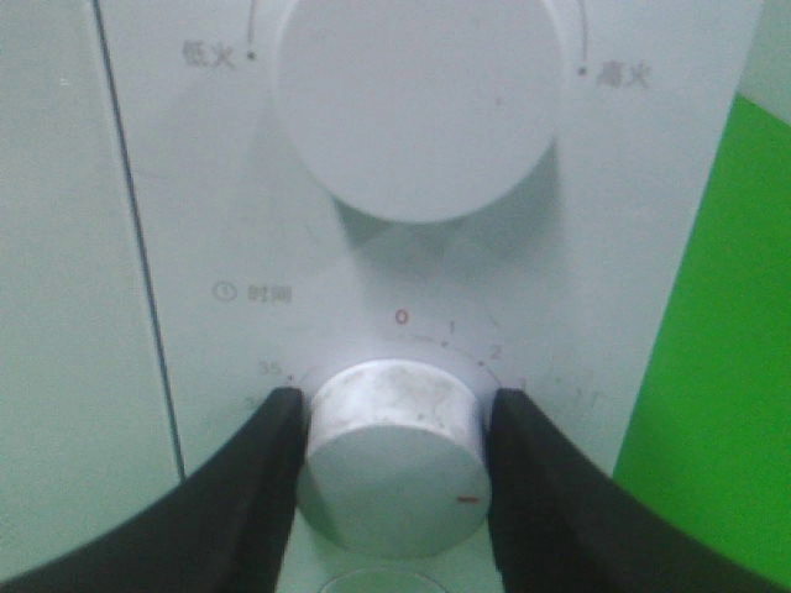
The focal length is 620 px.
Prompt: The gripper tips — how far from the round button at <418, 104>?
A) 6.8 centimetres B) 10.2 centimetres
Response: A) 6.8 centimetres

